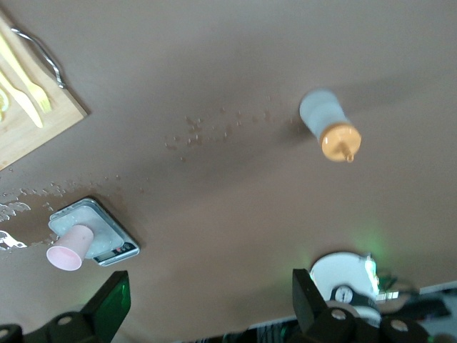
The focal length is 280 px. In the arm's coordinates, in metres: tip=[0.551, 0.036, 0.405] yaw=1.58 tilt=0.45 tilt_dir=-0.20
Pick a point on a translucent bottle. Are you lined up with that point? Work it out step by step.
Translucent bottle: at (321, 111)
Going straight down, the gripper lands at: (243, 88)
Error right in the picture ≈ 0.130 m
Error up in the picture ≈ -0.013 m
Picture right, in the arm's axes = (cos(yaw), sin(yaw)) = (cos(1.58), sin(1.58)) = (-0.009, 1.000)
Picture up, in the arm's axes = (-sin(yaw), cos(yaw)) = (-1.000, -0.009)
Move = error right × picture right + error up × picture up = 0.130 × (-0.009, 1.000) + (-0.013) × (-1.000, -0.009) = (0.012, 0.130) m
Target = tip + move = (0.551, 0.036) + (0.012, 0.130) = (0.563, 0.166) m
Length of the move = √(0.012² + 0.130²) = 0.131 m
Lined up (within 0.02 m)? 0.131 ≥ 0.02, so no
